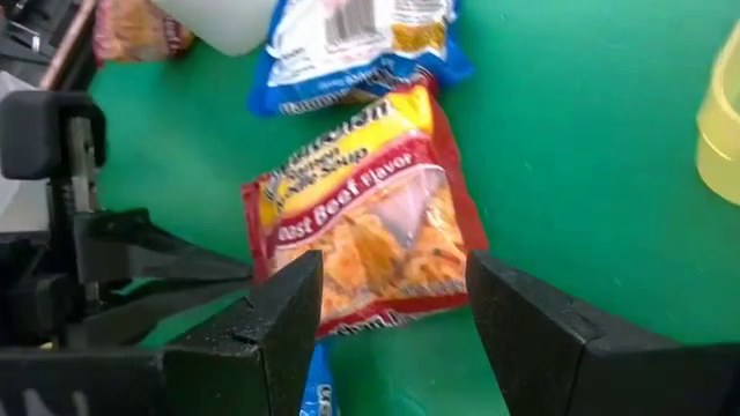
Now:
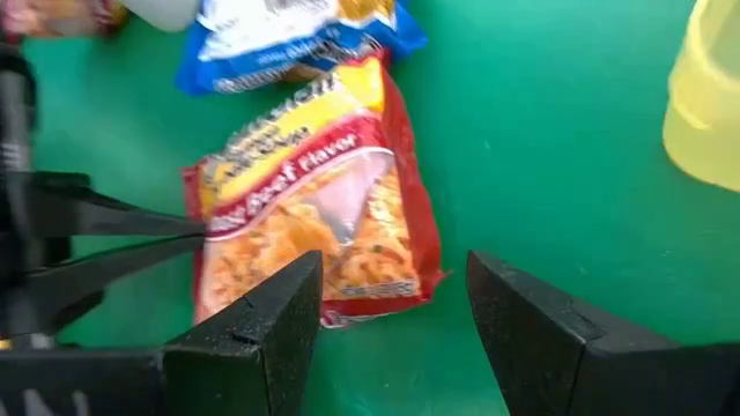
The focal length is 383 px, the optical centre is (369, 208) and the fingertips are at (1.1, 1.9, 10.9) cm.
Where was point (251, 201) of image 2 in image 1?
[317, 213]
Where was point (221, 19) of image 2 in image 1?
[286, 48]
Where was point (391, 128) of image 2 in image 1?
[440, 148]
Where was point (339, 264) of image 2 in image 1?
[401, 266]
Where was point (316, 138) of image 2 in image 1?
[375, 157]
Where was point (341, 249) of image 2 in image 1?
[403, 252]
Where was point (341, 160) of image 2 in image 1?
[399, 175]
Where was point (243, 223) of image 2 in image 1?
[311, 232]
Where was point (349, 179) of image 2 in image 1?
[408, 192]
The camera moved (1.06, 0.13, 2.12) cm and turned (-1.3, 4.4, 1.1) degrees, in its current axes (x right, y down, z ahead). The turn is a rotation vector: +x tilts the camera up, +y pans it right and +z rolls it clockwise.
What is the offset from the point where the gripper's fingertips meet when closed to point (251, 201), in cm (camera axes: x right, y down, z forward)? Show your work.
Match in image 1: (317, 213)
Lens distortion: small
Corrected for the turn = (317, 213) rotated by (1.3, -4.4, -1.1) degrees = (287, 206)
Disparity in x = 287 - 251 = 36 px
Pixels from centre = 287 - 369 = -82 px
Depth = (focal length · move right - pixels from centre · move ahead) / disparity = (383 · 1.06 - (-82) · 2.12) / 36 = (405.98 - (-173.84)) / 36 = 579.82 / 36 = 16.1 cm
Right of the camera = (x - centre x) · depth / focal length = (251 - 369) · 16.1 / 383 = -5.0 cm
Down from the camera = (y - centre y) · depth / focal length = (201 - 208) · 16.1 / 383 = -0.3 cm
From the fingertips = (right, down, depth) - fingertips = (-5.0, -0.3, 16.1) - (1.1, 1.9, 10.9) = (-6.1, -2.2, 5.2) cm
Would the fingertips close on that exact spot? no
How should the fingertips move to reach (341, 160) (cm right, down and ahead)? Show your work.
Match in image 1: (399, 175)
Lens distortion: small
Corrected for the turn = (399, 175) rotated by (1.3, -4.4, -1.1) degrees = (369, 166)
Disparity in x = 369 - 341 = 28 px
Pixels from centre = 369 - 369 = 0 px
Depth = (focal length · move right - pixels from centre · move ahead) / disparity = (383 · 1.06 - 0 · 2.12) / 28 = (405.98 - 0) / 28 = 405.98 / 28 = 14.5 cm
Right of the camera = (x - centre x) · depth / focal length = (341 - 369) · 14.5 / 383 = -1.1 cm
Down from the camera = (y - centre y) · depth / focal length = (160 - 208) · 14.5 / 383 = -1.8 cm
From the fingertips = (right, down, depth) - fingertips = (-1.1, -1.8, 14.5) - (1.1, 1.9, 10.9) = (-2.2, -3.7, 3.6) cm
Would the fingertips close on that exact spot? no
